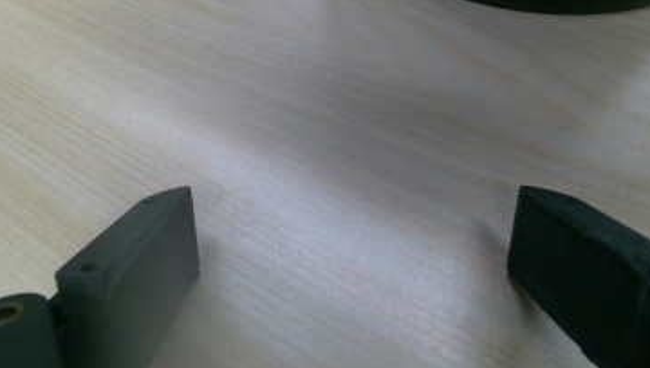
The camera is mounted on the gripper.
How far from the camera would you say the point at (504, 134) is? Approximately 12.5 centimeters
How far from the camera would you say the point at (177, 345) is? Approximately 9.5 centimeters
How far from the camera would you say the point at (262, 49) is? Approximately 14.2 centimeters
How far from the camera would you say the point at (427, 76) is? Approximately 13.6 centimeters
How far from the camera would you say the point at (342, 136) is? Approximately 12.4 centimeters
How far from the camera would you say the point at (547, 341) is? Approximately 9.6 centimeters
